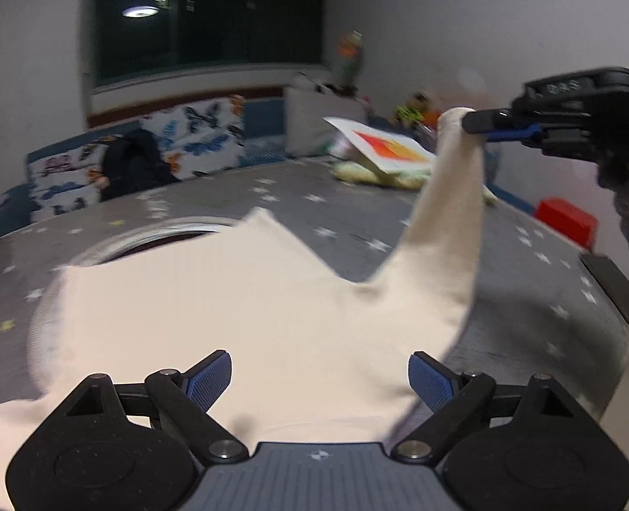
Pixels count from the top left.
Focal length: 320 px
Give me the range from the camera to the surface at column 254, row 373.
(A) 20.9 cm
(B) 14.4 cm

A

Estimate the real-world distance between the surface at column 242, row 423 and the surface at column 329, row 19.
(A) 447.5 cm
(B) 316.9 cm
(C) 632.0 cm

B

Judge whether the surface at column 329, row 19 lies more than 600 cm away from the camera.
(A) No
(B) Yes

A

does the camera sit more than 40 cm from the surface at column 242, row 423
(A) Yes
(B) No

B

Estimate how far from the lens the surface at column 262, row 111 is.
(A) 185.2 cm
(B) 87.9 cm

A

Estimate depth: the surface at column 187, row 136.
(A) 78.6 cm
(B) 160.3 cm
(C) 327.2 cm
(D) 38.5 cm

B

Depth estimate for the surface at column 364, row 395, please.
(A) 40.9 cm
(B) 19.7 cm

B

